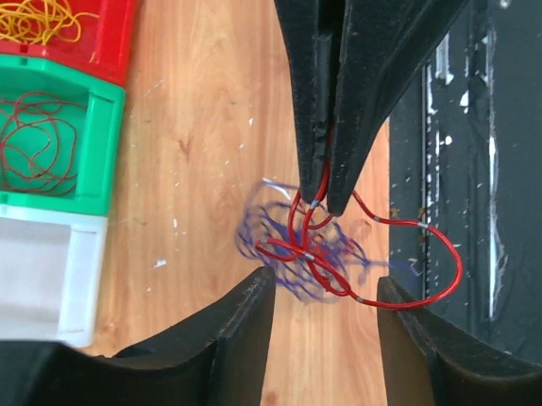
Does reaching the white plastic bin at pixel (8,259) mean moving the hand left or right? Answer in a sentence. From the hand's current position, the white plastic bin at pixel (8,259) is to the left.
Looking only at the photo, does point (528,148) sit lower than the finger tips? No.
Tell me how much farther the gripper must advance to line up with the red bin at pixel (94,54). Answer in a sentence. Depth-wise, along the approach, the red bin at pixel (94,54) lies in front of the fingers by 27.3cm.
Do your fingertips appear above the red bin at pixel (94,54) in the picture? No.
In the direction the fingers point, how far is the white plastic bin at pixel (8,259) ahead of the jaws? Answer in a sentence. Projected onto the approach axis, the distance from the fingertips to the white plastic bin at pixel (8,259) comes to 14.8cm.
